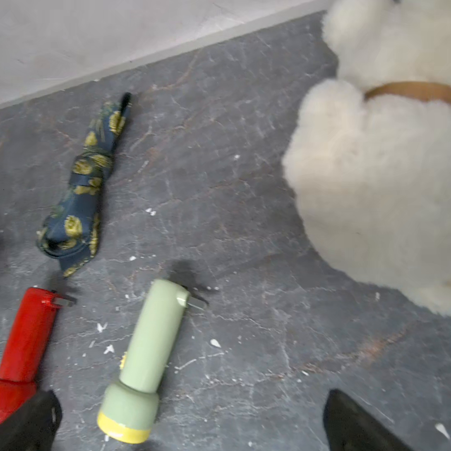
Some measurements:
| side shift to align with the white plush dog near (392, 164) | 10.0 centimetres to the right |
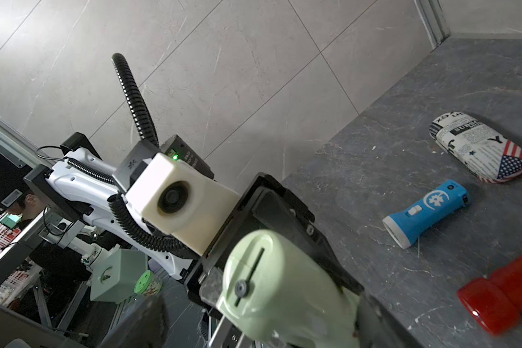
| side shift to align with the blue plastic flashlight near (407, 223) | 20.3 centimetres to the right |
